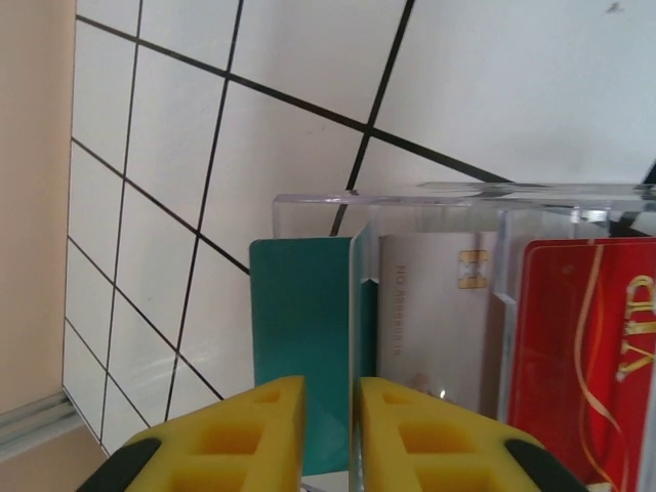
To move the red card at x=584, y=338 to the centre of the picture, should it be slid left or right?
left
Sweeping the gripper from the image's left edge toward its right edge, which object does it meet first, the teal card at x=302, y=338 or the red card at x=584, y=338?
the teal card
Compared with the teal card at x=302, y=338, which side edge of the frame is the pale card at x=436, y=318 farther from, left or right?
left
